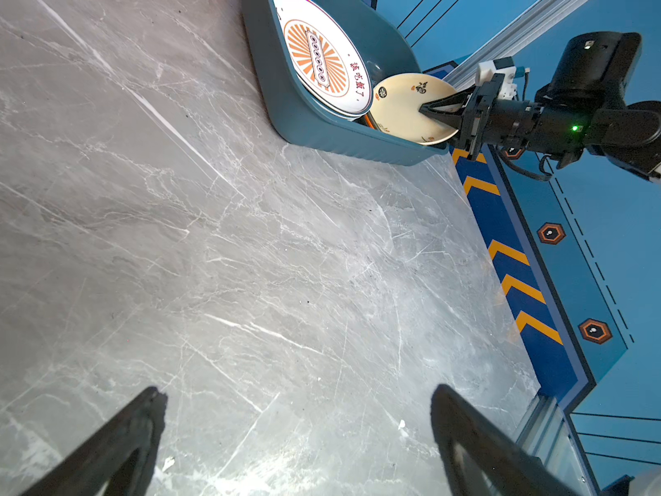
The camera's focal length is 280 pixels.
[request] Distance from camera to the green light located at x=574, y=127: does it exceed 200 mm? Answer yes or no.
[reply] Yes.
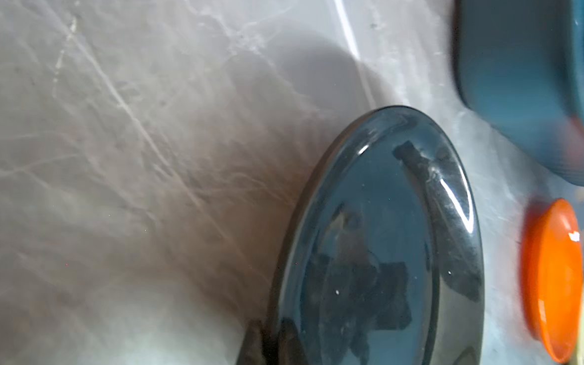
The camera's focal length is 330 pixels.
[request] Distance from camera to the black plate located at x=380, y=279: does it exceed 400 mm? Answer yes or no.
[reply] No.
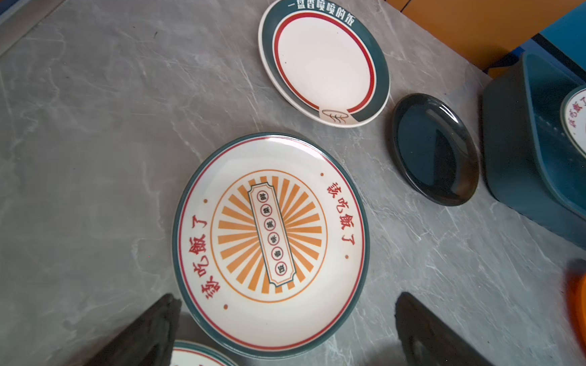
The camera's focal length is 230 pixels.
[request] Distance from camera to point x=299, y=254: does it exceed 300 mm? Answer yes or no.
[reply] No.
